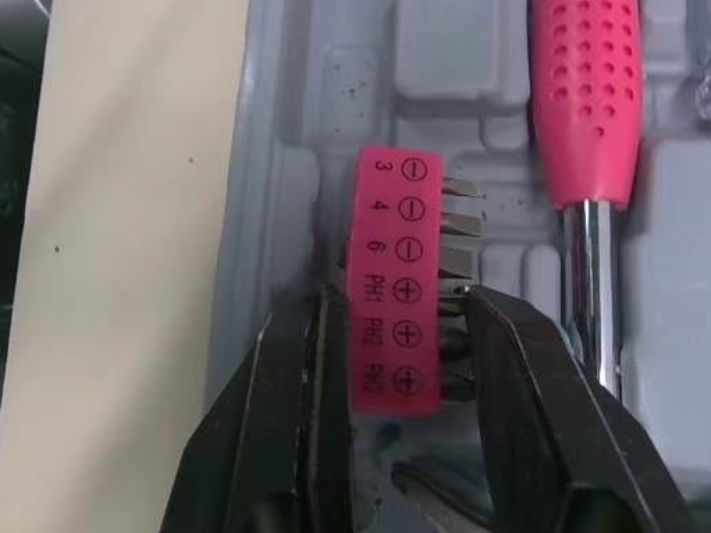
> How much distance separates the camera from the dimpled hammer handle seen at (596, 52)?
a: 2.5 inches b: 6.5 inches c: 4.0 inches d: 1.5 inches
c
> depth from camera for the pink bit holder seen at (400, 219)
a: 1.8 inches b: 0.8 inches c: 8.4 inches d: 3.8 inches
d
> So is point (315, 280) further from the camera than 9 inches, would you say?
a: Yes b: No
b
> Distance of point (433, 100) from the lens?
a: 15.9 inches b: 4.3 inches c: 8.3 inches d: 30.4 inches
b
